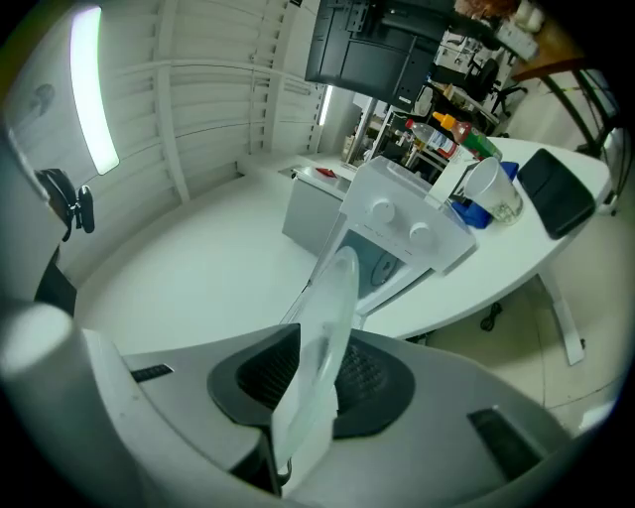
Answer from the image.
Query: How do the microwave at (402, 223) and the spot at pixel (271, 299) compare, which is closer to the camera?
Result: Going with the microwave at (402, 223).
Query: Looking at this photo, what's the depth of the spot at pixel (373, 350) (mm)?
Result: Looks like 69 millimeters.
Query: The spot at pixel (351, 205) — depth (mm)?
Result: I'd estimate 278 millimeters.
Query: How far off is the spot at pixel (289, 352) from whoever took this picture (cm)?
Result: I'd estimate 9.2 centimeters.
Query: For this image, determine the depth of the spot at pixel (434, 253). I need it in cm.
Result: Estimated at 24.1 centimeters.
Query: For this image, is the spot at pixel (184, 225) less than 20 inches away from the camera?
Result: nope
